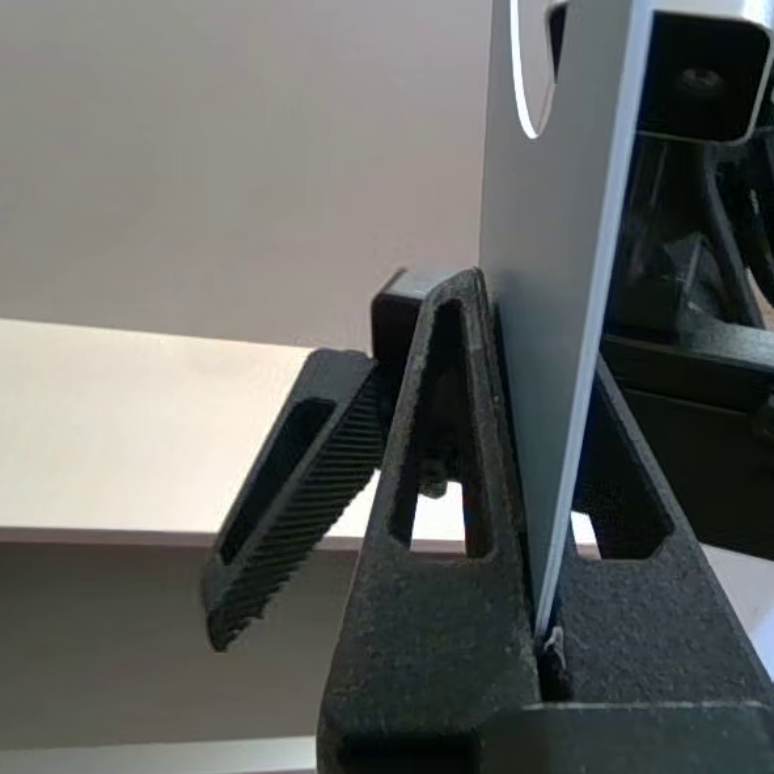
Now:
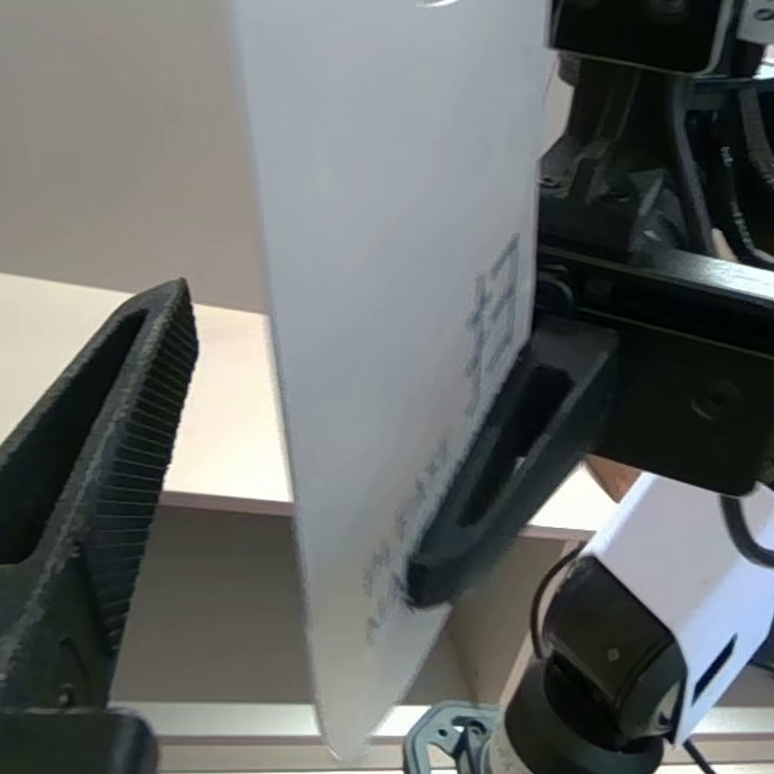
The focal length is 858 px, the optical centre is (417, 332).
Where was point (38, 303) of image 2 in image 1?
[49, 348]
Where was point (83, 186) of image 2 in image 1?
[89, 229]
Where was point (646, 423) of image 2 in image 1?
[703, 497]
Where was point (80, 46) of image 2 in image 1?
[79, 91]
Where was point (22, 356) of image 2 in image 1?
[40, 403]
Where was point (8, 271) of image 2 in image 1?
[20, 317]
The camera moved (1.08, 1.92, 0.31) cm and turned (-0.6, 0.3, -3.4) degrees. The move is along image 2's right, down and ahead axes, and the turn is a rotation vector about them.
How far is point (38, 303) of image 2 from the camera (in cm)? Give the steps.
In image 1: (49, 348)
Lens distortion: small
Without the rotation = (49, 348) rotated by (0.6, -0.3, 3.4) degrees = (44, 317)
Parallax in y = 317 - 303 = 14 px
Pixels from centre = 317 - 332 = -15 px
Depth = (focal length * move down - pixels from centre * move ahead) / parallax = (858 * 1.92 - (-15) * 0.31) / 14 = (1647.36 - (-4.65)) / 14 = 1652.01 / 14 = 118.0 cm
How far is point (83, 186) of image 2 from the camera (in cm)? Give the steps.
In image 1: (89, 229)
Lens distortion: small
Without the rotation = (89, 229) rotated by (0.6, -0.3, 3.4) degrees = (90, 200)
Parallax in y = 200 - 186 = 14 px
Pixels from centre = 200 - 332 = -132 px
Depth = (focal length * move down - pixels from centre * move ahead) / parallax = (858 * 1.92 - (-132) * 0.31) / 14 = (1647.36 - (-40.92)) / 14 = 1688.28 / 14 = 120.6 cm
